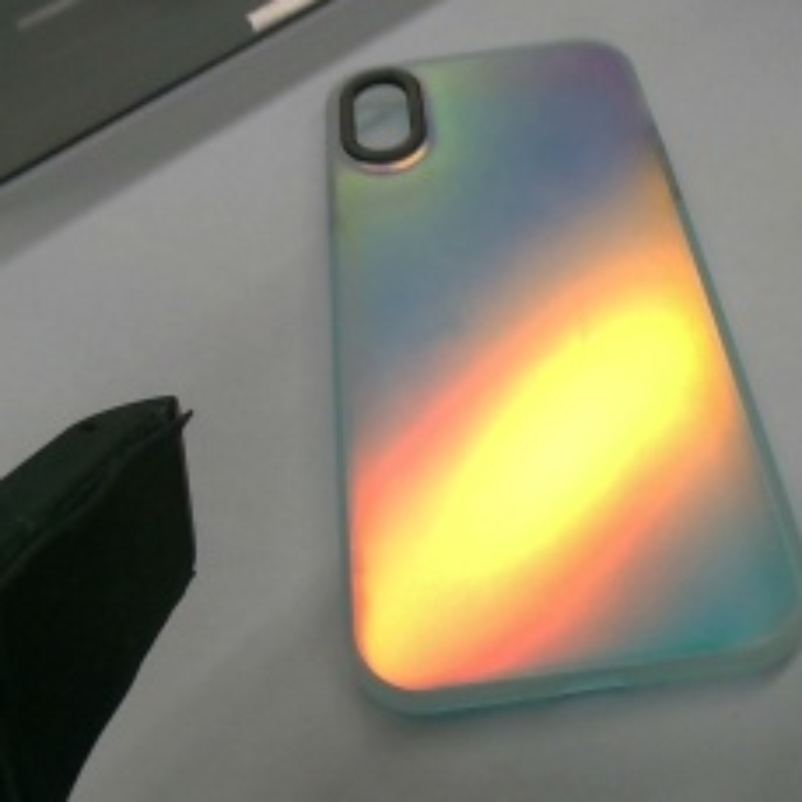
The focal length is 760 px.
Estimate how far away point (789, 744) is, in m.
0.12
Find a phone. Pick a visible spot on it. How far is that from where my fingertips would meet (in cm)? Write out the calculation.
Where the fingertips would meet: pixel (518, 432), depth ≈ 11.4 cm
Phone: pixel (579, 562), depth ≈ 13.2 cm
Forward = object depth - fingertip depth = 13.2 - 11.4 = 1.8 cm
Right of the fingertips ≈ 1.2 cm
Down from the fingertips ≈ 2.4 cm
Total distance = sqrt(forward^2 + right^2 + down^2) = sqrt(1.8^2 + 1.2^2 + 2.4^2) = 3.2 cm
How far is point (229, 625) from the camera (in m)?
0.13
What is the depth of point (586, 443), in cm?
14.4
